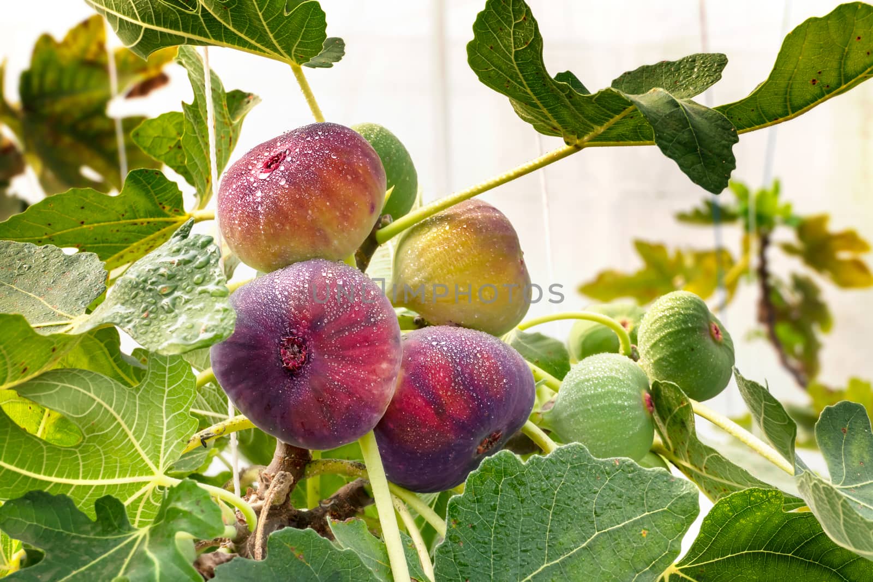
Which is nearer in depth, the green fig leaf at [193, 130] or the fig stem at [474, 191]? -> the fig stem
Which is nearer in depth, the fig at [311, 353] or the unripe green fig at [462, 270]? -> the fig
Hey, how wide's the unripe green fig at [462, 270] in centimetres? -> 4.3 cm
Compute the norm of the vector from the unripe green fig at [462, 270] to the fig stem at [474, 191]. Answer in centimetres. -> 2.4 cm
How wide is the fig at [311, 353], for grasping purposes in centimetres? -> 4.9 cm
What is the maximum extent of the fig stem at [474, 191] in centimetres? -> 6.7 cm
